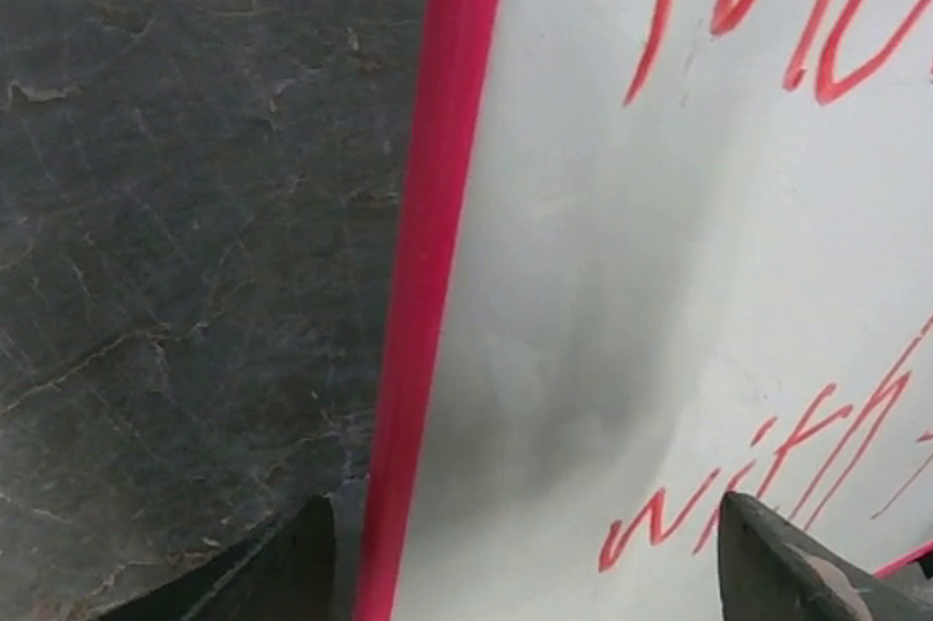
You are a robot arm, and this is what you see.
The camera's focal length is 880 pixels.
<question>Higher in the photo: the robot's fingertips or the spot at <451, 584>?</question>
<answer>the robot's fingertips</answer>
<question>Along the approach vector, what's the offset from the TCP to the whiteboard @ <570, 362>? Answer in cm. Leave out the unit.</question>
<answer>1.0</answer>
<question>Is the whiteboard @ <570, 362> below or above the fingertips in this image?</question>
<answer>above</answer>
